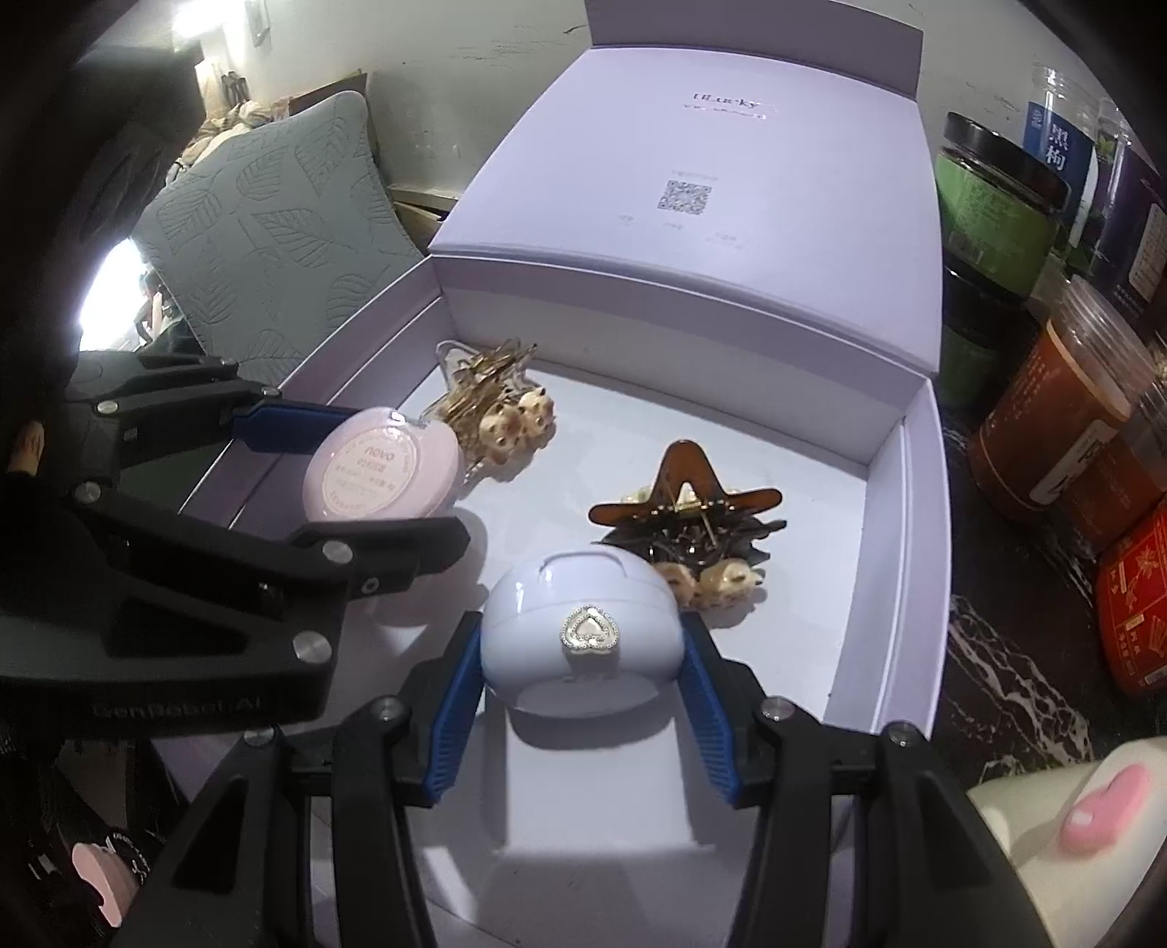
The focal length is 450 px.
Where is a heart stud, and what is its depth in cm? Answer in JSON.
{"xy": [584, 635], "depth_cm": 8.4}
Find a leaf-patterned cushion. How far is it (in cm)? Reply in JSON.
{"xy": [270, 232], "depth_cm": 47.4}
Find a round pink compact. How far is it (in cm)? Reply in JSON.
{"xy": [383, 470], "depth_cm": 12.6}
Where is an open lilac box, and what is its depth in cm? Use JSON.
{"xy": [904, 496], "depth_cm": 12.1}
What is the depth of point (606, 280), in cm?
15.8
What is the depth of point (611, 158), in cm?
16.0
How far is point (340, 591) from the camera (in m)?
0.084
